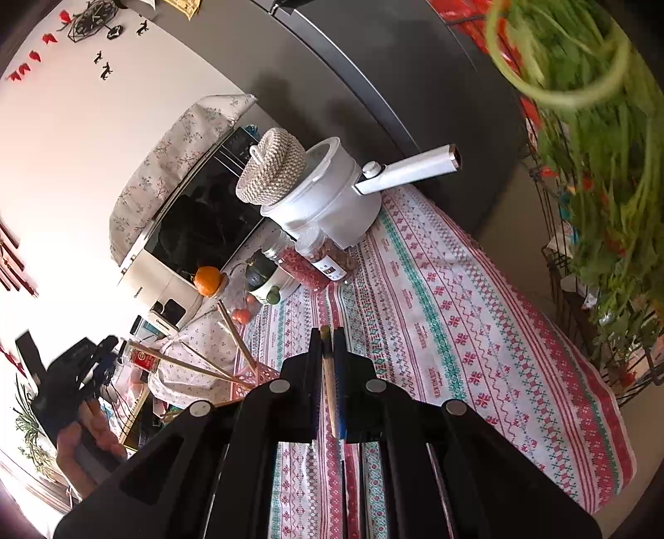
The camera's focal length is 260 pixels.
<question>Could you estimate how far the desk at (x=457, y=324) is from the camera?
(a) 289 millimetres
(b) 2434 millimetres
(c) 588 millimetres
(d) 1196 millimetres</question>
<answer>(a) 289 millimetres</answer>
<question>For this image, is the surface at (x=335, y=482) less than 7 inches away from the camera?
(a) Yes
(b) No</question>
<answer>(b) No</answer>
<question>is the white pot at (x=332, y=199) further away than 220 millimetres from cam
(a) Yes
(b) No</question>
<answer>(a) Yes</answer>
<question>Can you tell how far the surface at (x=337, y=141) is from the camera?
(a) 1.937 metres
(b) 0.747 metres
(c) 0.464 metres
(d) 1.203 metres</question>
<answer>(c) 0.464 metres</answer>
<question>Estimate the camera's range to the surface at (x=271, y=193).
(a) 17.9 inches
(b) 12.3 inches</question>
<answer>(a) 17.9 inches</answer>
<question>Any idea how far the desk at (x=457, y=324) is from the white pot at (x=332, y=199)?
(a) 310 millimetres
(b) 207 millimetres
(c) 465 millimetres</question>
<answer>(a) 310 millimetres</answer>
